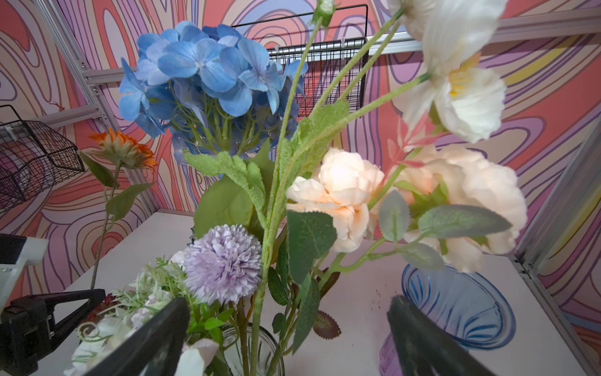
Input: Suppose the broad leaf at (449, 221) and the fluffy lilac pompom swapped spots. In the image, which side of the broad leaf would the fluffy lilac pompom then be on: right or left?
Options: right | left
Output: right
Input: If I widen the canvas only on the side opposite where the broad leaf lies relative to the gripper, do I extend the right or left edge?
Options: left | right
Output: left
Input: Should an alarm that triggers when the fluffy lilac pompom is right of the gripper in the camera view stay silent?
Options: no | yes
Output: yes
